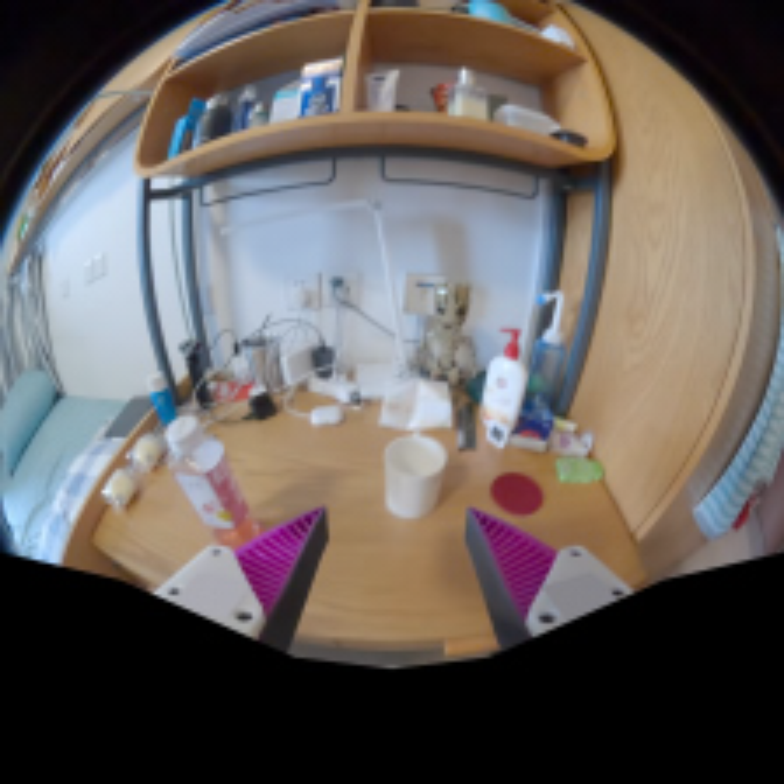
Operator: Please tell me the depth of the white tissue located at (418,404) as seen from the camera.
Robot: roughly 54.5 cm
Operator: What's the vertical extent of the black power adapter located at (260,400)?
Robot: roughly 5.5 cm
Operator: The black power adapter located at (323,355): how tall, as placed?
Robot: roughly 9.0 cm
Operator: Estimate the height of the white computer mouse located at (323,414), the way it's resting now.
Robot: roughly 2.0 cm
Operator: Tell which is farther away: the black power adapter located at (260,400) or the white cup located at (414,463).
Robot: the black power adapter
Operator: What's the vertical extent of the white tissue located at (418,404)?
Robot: roughly 7.3 cm
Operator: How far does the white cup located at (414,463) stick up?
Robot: roughly 9.0 cm
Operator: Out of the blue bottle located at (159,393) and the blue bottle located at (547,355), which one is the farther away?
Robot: the blue bottle located at (547,355)
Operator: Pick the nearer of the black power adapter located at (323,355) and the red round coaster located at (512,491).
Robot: the red round coaster
